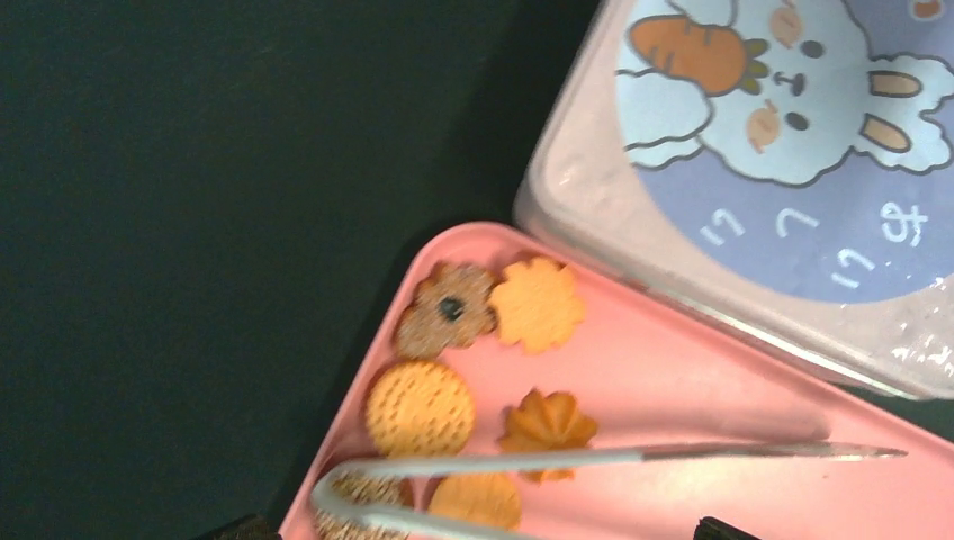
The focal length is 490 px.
If the flower cookie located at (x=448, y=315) and the lid traded places, would the flower cookie end up to the right or left of the lid?
=> Right
If I drag the flower cookie straight toward the lid, which way does it move in the image, left or right?
=> Right
